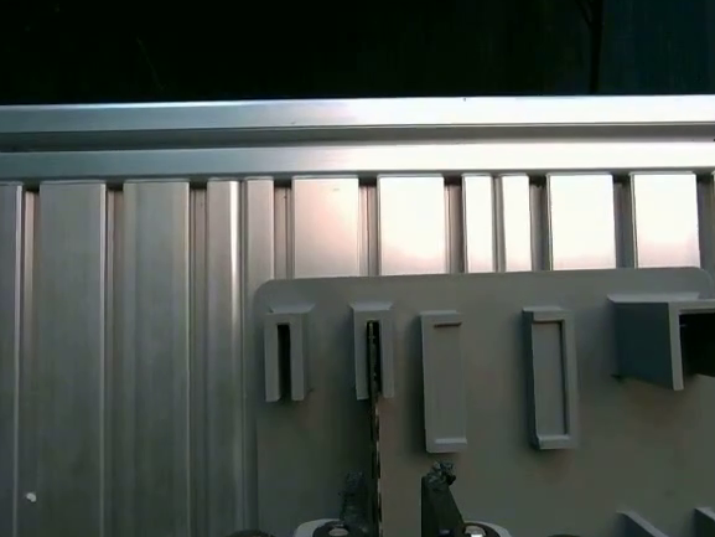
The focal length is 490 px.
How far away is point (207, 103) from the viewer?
229 millimetres

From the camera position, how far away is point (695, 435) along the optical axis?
217 mm

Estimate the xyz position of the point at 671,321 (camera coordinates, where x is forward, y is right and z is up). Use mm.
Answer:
(182, 117, -20)

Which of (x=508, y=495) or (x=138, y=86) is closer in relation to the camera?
(x=508, y=495)

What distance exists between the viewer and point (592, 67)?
1010mm

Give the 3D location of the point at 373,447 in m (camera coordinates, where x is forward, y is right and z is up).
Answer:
(0.209, 0.007, -0.077)

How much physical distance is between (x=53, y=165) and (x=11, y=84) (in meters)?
1.02

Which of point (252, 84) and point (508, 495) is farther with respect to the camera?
point (252, 84)

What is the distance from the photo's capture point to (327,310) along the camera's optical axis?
0.717 ft

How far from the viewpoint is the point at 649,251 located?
0.23 metres

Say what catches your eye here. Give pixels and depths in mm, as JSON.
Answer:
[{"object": "grey fixture plate", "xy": [493, 495], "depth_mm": 215}]

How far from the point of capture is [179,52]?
39.64 inches

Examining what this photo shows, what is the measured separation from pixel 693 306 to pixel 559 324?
0.160ft

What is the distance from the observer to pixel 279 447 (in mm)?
216

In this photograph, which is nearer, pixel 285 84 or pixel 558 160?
pixel 558 160

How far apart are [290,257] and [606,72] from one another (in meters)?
1.05

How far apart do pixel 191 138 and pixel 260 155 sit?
35 mm

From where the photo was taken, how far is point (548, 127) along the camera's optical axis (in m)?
0.23
